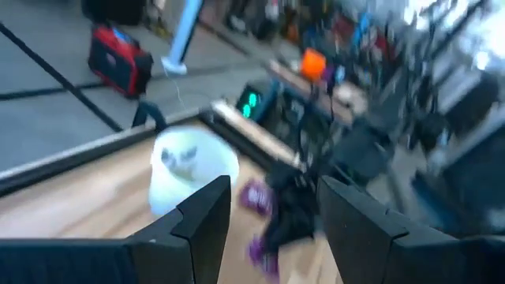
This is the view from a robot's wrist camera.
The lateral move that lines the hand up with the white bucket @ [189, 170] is 14.1 centimeters left.
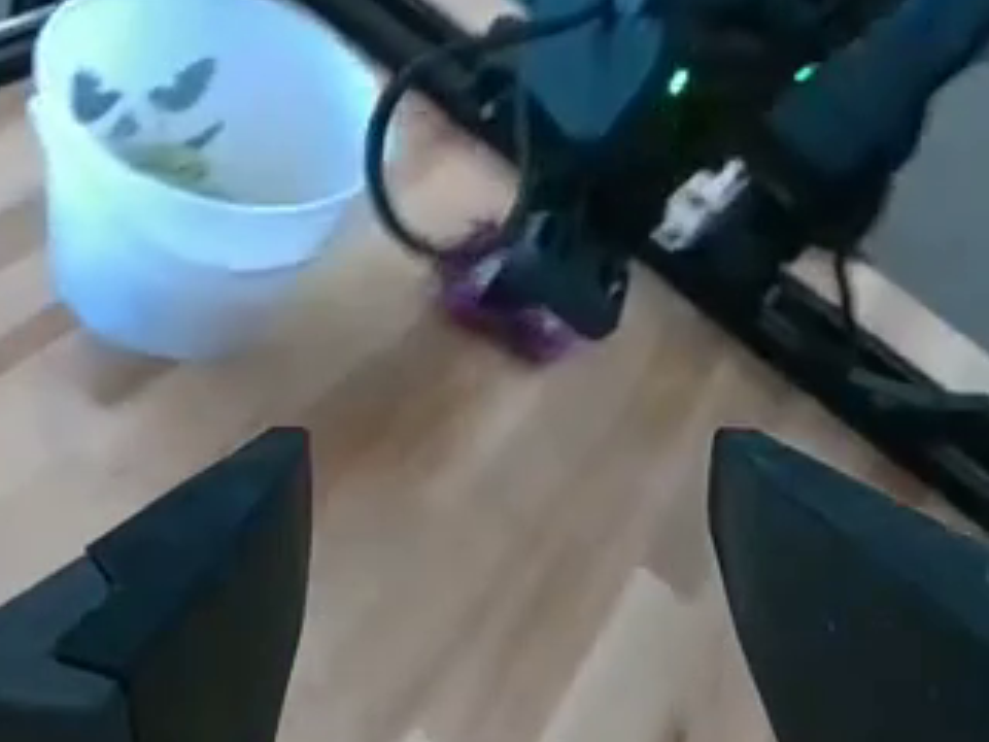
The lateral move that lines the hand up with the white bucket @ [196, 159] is 12.9 centimeters left.
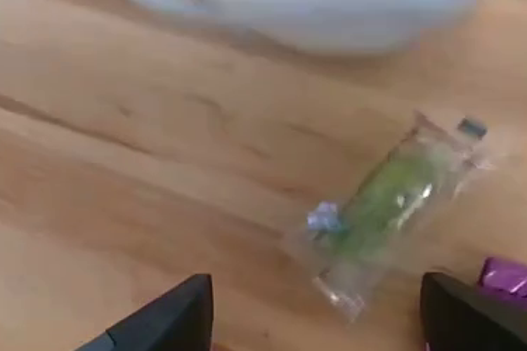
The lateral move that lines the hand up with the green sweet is 2.7 centimeters right.
